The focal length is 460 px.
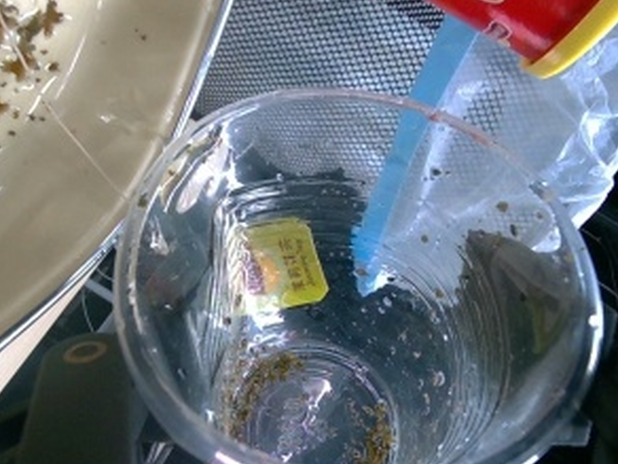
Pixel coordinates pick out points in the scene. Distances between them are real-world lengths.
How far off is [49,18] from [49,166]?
35mm

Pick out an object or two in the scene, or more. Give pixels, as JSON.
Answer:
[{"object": "clear plastic cup", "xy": [354, 297]}]

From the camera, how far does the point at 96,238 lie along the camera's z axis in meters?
0.12

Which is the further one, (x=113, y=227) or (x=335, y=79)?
(x=335, y=79)

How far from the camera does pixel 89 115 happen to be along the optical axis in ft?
0.37

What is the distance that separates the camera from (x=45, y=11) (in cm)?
9.4

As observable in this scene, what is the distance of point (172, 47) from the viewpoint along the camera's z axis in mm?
109

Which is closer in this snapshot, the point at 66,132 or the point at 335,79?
the point at 66,132

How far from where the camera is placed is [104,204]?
118 mm

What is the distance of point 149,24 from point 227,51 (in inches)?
6.52

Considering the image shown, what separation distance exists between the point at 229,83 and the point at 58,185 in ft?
0.58

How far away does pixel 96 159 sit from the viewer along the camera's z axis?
117 mm

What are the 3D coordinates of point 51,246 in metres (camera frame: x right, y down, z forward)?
(-0.062, 0.004, 0.110)

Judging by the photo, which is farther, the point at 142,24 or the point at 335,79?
the point at 335,79

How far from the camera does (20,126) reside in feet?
0.35

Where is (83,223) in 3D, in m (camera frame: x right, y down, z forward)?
(-0.057, -0.002, 0.115)

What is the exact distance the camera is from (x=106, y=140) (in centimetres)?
11.7
